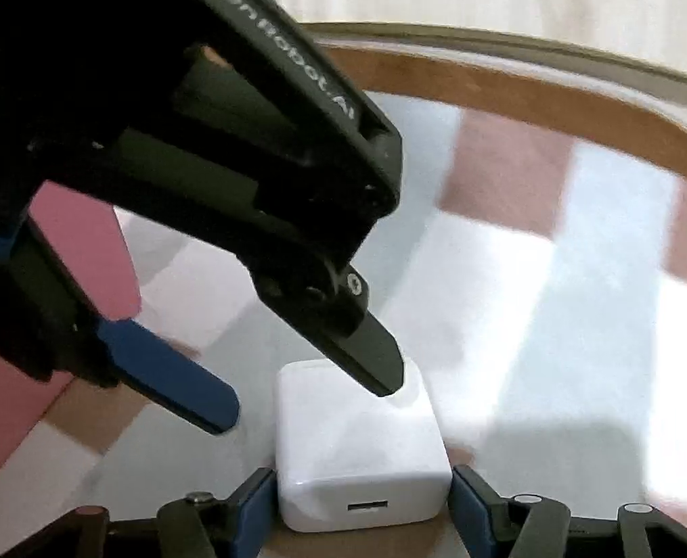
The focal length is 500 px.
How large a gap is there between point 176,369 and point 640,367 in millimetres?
193

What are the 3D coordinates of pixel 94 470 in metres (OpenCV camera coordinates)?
(-0.103, 0.074, 0.177)

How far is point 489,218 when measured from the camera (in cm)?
28.2

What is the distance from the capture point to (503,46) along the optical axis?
264 millimetres

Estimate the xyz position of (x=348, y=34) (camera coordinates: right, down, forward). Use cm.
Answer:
(0.2, -15.8, 29.7)

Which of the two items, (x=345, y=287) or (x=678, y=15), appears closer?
(x=345, y=287)

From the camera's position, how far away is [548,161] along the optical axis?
27.5 cm

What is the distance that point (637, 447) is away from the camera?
0.539 ft

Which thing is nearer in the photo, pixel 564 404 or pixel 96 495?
pixel 96 495

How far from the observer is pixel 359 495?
125mm

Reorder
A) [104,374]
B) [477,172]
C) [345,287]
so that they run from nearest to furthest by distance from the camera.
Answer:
[345,287]
[104,374]
[477,172]

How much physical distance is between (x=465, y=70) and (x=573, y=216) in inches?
4.21

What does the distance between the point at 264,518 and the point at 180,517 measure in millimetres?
38

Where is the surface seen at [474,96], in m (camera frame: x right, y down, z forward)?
(0.077, -0.112, 0.284)

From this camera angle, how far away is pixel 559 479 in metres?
0.16

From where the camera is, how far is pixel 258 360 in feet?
0.73

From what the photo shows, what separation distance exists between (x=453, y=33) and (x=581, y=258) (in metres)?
0.15

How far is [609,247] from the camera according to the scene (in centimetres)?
25.5

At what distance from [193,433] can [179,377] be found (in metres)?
0.05

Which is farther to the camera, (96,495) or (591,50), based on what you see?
(591,50)

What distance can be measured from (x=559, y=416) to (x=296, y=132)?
0.16 meters

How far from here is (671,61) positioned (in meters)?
0.22

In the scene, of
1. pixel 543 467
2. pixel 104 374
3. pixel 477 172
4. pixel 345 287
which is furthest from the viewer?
pixel 477 172
